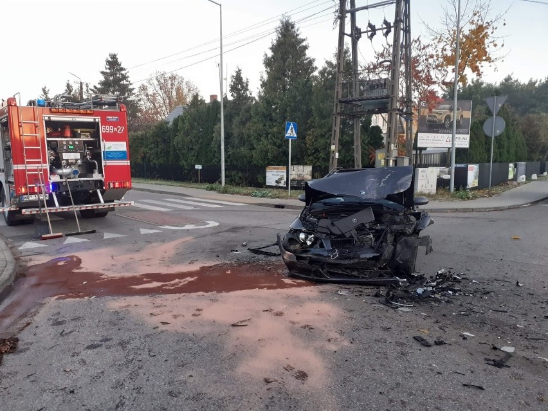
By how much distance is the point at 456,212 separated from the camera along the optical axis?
537 inches

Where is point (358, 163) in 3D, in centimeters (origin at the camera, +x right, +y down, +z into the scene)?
(344, -173, 1616)

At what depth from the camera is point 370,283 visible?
5.35m

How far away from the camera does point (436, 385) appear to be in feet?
10.3

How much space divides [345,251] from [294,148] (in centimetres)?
1504

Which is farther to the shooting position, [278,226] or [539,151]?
[539,151]

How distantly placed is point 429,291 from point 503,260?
8.74 feet

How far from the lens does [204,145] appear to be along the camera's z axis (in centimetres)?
2548

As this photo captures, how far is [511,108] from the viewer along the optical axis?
52062mm

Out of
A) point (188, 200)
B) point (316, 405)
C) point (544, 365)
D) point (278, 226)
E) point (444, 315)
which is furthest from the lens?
point (188, 200)

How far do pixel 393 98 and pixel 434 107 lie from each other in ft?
21.6

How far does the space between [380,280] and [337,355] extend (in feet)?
6.25

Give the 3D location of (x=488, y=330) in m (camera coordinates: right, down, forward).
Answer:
(2.23, 1.31, 4.14)

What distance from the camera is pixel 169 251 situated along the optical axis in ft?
26.1

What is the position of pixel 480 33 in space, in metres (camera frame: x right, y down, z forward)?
(11.81, -9.88, 22.77)

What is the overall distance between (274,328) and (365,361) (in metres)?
1.08

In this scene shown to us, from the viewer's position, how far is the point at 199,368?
3.42m

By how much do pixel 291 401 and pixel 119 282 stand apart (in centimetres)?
393

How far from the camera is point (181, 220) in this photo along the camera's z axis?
459 inches

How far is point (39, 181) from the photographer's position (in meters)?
9.83

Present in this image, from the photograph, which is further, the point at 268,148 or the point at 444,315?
the point at 268,148

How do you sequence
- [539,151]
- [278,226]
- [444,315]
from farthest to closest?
[539,151]
[278,226]
[444,315]

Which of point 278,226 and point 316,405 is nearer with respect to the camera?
point 316,405
